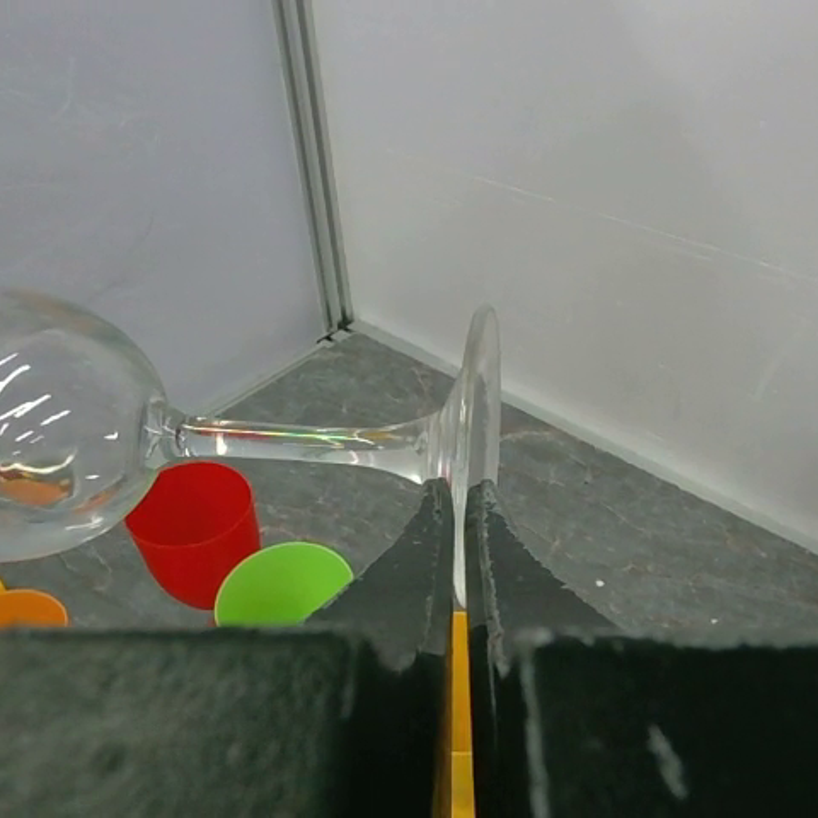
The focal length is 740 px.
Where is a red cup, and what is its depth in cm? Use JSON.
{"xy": [190, 524], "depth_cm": 54.7}
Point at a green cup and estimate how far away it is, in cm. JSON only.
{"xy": [295, 575], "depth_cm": 47.6}
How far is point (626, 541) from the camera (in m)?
0.678
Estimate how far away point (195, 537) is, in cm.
55.3
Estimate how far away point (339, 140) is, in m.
0.845
